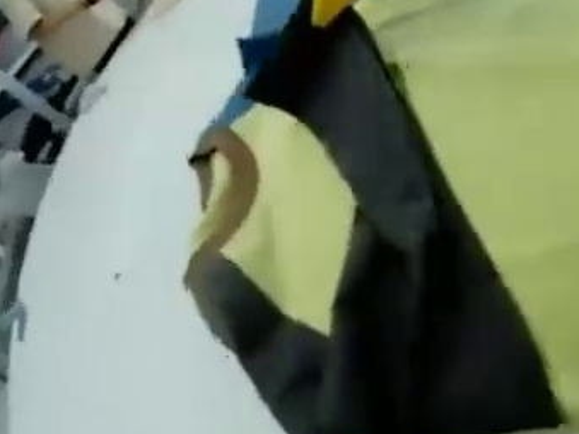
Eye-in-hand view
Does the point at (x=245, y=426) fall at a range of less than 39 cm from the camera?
Yep
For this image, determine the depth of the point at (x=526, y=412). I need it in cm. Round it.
8 cm.
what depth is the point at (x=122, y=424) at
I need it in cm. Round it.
I'd estimate 25 cm.
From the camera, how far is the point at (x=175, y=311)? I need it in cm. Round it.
28 cm or so.
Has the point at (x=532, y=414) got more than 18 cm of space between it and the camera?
Nope
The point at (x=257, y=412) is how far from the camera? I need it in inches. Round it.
Looks like 7 in.
